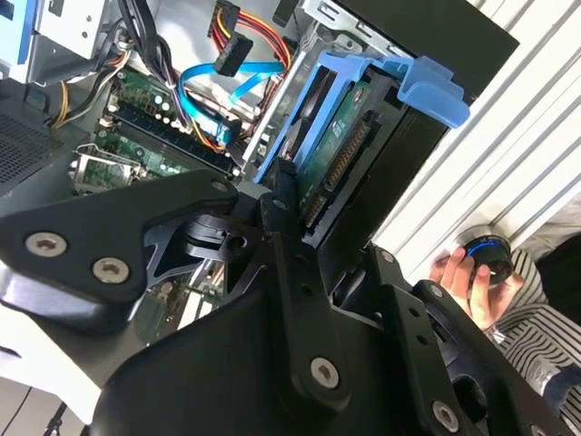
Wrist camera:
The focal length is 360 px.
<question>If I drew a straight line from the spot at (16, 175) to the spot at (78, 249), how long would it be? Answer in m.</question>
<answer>0.315 m</answer>
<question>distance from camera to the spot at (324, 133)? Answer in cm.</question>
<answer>14.5 cm</answer>
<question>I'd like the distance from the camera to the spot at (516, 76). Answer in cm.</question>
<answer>37.5 cm</answer>
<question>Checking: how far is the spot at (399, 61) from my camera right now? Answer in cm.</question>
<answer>10.7 cm</answer>
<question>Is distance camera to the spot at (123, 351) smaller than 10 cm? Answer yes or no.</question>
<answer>yes</answer>
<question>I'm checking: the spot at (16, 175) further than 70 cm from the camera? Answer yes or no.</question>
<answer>no</answer>
